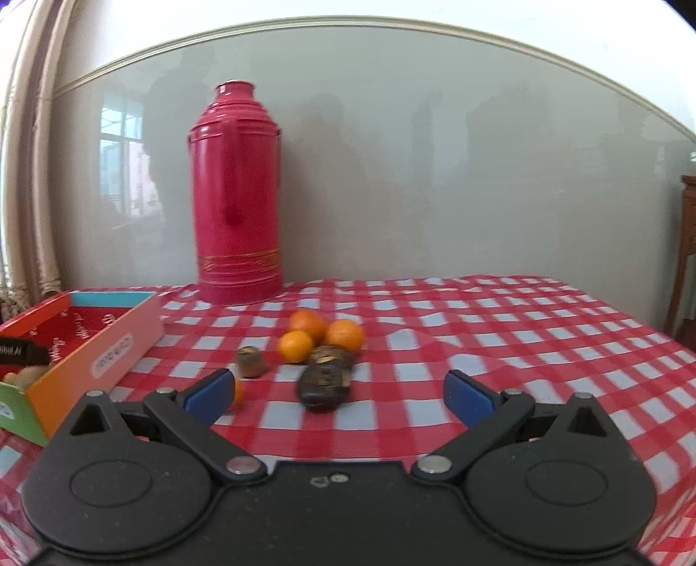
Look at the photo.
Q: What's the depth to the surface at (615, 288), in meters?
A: Close to 0.641 meters.
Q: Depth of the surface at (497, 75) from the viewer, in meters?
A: It's 0.511 meters away.
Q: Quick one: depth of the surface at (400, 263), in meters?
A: 0.620 meters, roughly.
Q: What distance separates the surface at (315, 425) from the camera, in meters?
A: Somewhere near 0.224 meters.
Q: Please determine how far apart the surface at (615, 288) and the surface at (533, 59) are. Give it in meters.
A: 0.619 meters or so.
